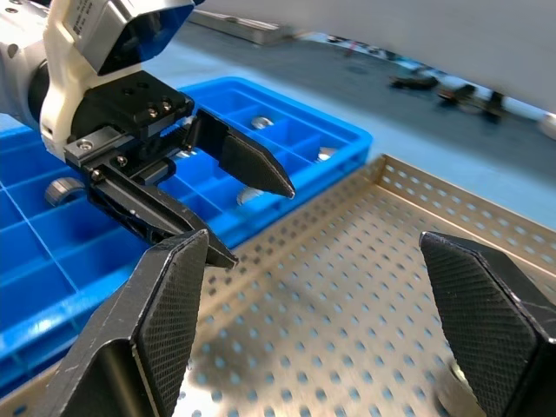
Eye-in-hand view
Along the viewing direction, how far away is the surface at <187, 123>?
215 mm from the camera.
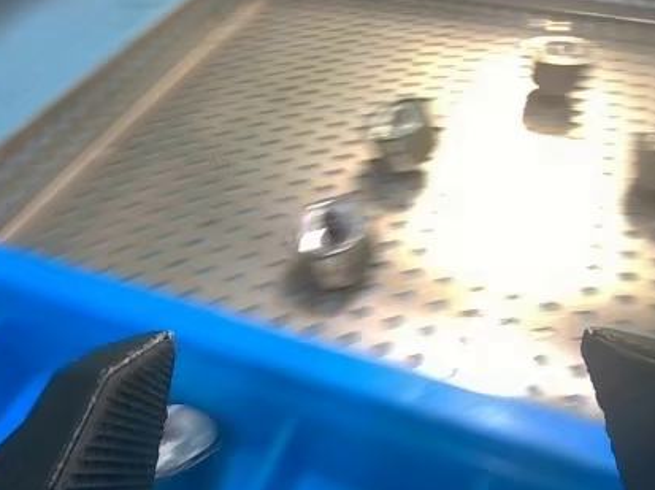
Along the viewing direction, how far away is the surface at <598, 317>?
261 mm from the camera.
